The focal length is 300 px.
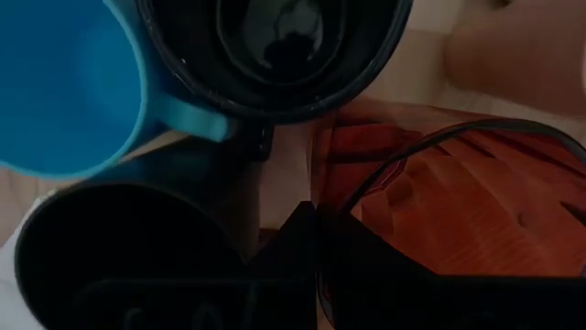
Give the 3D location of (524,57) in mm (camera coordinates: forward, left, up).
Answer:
(148, -116, 56)

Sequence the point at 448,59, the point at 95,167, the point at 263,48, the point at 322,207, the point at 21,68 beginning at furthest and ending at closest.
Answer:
the point at 448,59, the point at 263,48, the point at 21,68, the point at 95,167, the point at 322,207

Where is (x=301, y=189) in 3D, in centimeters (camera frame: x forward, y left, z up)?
(22.7, -0.5, -1.6)

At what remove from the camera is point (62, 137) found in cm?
14.2

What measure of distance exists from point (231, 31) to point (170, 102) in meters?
0.089

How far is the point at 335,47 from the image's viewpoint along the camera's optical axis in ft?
0.606

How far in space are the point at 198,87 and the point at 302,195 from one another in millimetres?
136

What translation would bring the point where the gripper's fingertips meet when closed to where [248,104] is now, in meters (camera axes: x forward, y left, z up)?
(0.009, 0.029, 0.045)

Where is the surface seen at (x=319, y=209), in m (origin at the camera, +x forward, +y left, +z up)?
(0.099, -0.008, -0.014)

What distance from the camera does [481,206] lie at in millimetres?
137

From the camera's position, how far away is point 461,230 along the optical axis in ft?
0.444

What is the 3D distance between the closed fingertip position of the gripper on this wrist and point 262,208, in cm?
12.6

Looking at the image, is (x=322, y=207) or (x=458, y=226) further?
(x=458, y=226)

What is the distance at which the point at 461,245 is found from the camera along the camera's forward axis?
0.133m

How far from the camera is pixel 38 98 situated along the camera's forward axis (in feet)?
0.484

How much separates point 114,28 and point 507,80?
0.236m

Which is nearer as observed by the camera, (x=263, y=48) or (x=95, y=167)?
(x=95, y=167)

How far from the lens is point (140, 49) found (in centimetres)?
10.3

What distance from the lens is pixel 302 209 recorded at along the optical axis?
97 mm

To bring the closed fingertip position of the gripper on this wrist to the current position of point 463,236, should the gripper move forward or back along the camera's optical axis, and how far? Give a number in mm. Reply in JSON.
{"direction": "forward", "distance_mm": 25}

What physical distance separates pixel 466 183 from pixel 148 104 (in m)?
0.146

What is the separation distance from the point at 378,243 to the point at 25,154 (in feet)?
0.484

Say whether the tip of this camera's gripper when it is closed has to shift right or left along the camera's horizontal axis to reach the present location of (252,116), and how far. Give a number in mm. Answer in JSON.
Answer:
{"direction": "left", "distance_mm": 27}

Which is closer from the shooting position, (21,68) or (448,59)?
(21,68)

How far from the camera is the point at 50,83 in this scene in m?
0.155

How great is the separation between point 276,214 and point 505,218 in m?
0.149

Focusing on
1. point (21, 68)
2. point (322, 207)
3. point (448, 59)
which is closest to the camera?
point (322, 207)
